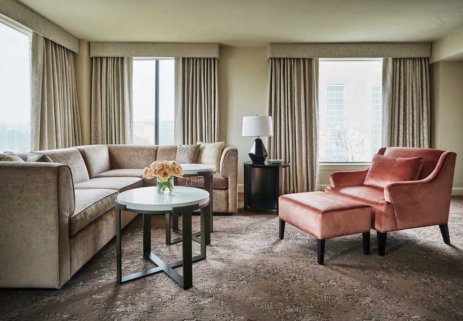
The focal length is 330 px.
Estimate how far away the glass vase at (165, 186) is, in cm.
232.0
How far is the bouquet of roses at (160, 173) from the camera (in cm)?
228.9
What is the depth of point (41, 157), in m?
2.668
